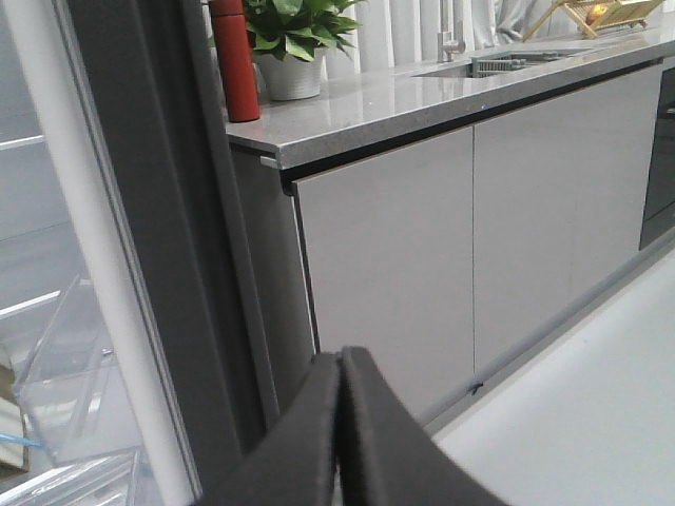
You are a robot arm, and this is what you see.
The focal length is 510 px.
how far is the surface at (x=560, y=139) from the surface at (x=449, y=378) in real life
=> ~0.71 metres
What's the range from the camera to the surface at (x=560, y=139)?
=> ~1.42 metres
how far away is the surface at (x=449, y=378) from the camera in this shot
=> ~1.32 metres
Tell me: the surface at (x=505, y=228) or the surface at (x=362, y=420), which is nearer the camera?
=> The surface at (x=362, y=420)
